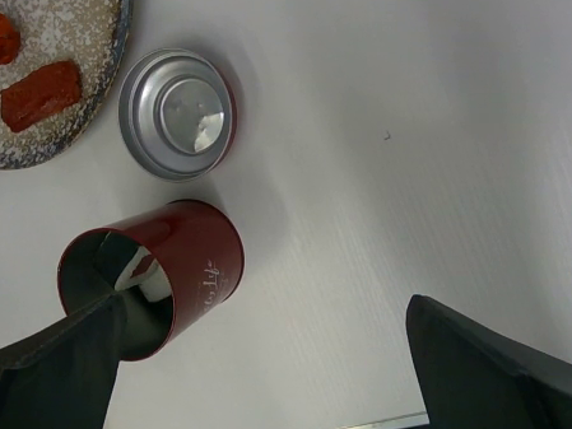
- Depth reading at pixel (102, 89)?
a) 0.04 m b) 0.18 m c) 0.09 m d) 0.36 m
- d
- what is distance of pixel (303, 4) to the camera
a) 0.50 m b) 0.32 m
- b
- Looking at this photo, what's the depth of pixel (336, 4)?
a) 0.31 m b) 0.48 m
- a
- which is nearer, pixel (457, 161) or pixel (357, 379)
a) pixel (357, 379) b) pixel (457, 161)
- b
